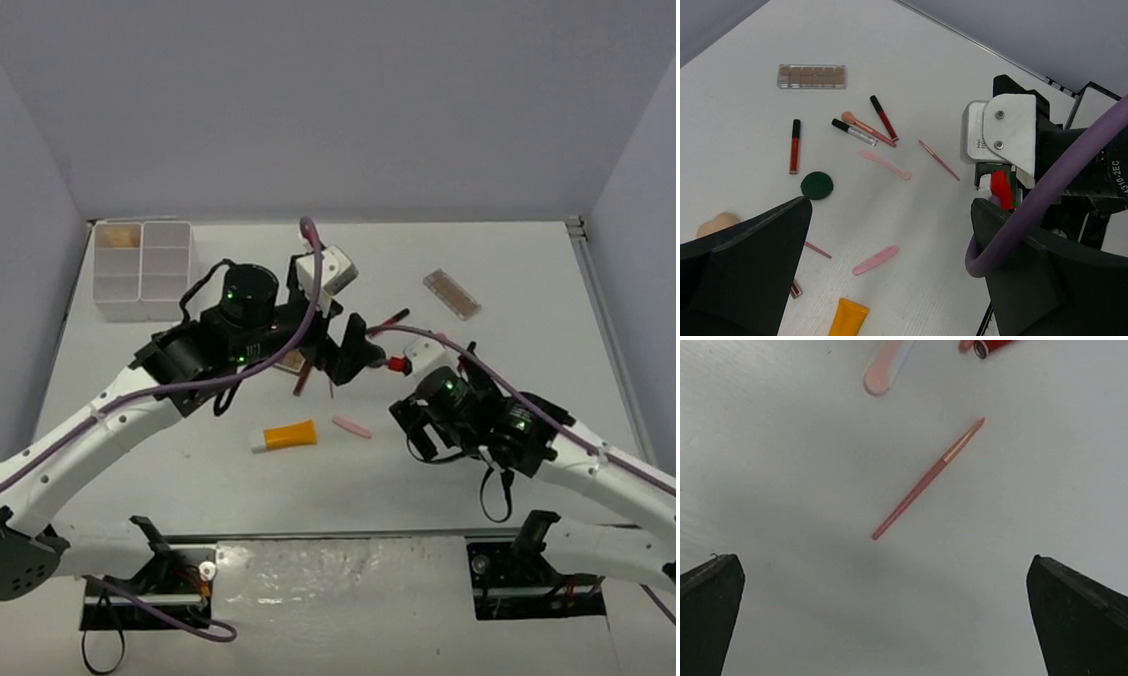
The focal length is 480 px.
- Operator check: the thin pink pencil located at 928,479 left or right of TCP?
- Hmm, right.
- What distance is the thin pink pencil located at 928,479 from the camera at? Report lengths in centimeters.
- Somewhere near 30.5 centimetres.
